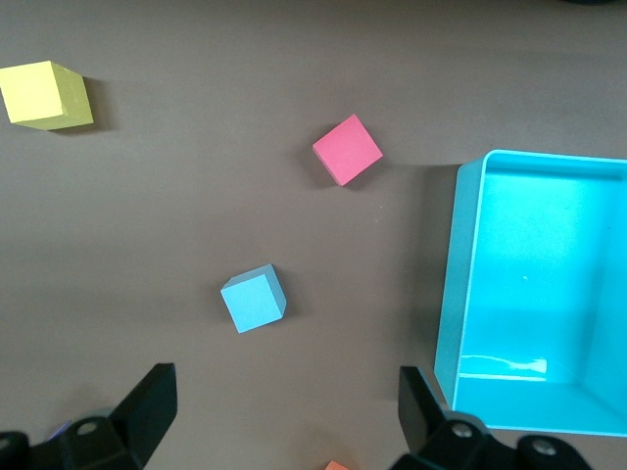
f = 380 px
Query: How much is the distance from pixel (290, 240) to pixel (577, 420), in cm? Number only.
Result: 42.1
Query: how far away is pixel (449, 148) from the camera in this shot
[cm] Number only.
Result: 49.5
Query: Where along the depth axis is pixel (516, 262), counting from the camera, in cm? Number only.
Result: 51.6
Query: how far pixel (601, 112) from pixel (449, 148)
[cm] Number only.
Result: 20.2
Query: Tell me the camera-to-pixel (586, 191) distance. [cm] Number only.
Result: 50.2
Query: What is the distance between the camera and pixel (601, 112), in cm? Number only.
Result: 48.9
